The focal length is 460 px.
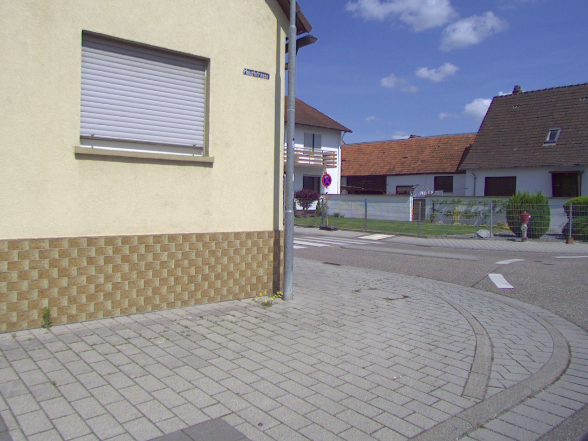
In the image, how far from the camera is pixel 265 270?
672 cm

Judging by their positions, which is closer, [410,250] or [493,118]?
[410,250]

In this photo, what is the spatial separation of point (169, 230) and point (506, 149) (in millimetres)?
27899

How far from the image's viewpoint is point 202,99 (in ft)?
19.8

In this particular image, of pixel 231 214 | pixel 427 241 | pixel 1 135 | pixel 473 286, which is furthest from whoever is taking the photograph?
pixel 427 241

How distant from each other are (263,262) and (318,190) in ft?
87.3

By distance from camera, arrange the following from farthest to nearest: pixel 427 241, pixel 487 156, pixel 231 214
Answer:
1. pixel 487 156
2. pixel 427 241
3. pixel 231 214

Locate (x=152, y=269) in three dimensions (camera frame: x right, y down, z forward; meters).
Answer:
(-1.74, 0.57, 5.50)

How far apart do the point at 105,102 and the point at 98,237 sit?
60.9 inches

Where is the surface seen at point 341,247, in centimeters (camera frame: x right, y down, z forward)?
(134, 76, 1393)

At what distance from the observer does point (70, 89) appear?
4.75m

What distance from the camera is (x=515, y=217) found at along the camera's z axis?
18.9 metres

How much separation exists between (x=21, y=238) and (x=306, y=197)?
2505cm

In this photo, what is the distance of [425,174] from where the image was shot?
116ft

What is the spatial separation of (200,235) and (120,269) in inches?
45.1

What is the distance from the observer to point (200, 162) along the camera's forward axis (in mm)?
5958

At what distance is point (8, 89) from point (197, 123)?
7.61ft

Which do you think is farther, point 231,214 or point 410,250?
point 410,250

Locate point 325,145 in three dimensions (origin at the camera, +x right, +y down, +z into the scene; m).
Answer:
(2.14, -5.12, 33.11)

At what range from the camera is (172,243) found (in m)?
5.67

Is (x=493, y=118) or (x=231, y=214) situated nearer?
(x=231, y=214)

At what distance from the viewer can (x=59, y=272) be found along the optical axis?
15.6 feet

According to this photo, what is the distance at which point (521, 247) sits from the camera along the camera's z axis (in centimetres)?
1578
